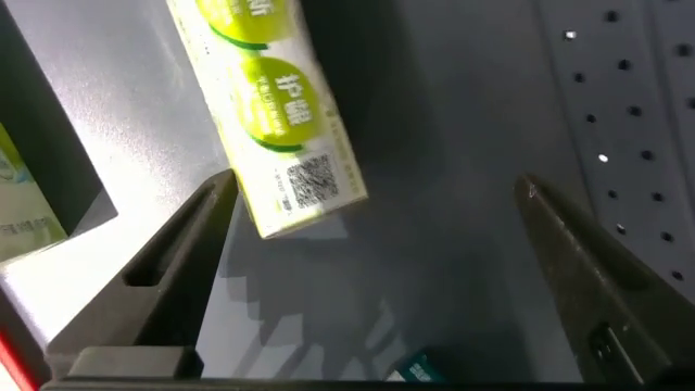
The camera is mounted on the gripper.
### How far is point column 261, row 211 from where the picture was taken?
11 cm

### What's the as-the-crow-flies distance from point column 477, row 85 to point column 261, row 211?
15 cm

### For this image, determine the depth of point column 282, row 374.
17 cm

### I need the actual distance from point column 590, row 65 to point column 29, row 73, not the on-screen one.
27 cm

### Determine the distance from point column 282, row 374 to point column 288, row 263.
5 cm

